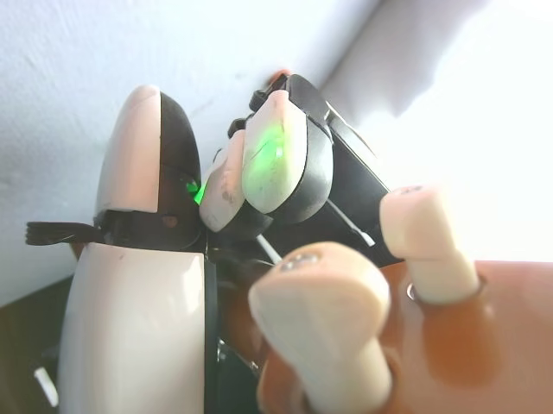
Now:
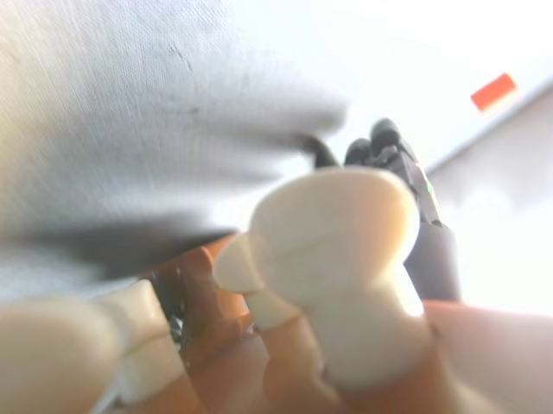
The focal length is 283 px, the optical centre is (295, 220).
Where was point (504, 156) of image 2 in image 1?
[383, 47]
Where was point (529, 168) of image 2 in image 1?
[405, 56]
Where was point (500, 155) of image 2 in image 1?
[380, 47]
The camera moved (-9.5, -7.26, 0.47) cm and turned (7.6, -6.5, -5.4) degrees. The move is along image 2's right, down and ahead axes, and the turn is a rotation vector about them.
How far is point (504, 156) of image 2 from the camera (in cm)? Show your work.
Match in image 1: (383, 47)
Lens distortion: small
Corrected for the turn = (383, 47) rotated by (-7.6, 6.5, 5.4) degrees = (426, 99)
Shift in x = 426 - 504 = -78 px
Pixels from centre = 426 - 295 = 131 px
Depth = (focal length * move right - pixels from centre * move ahead) / shift = (283 * (-9.5) - 131 * 0.47) / (-78) = (-2688.5 - 61.57) / (-78) = -2750.07 / (-78) = 35.3 cm
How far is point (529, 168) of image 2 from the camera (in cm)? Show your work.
Match in image 1: (405, 56)
Lens distortion: small
Corrected for the turn = (405, 56) rotated by (-7.6, 6.5, 5.4) degrees = (449, 108)
Shift in x = 449 - 529 = -80 px
Pixels from centre = 449 - 295 = 154 px
Depth = (focal length * move right - pixels from centre * move ahead) / shift = (283 * (-9.5) - 154 * 0.47) / (-80) = (-2688.5 - 72.38) / (-80) = -2760.88 / (-80) = 34.5 cm
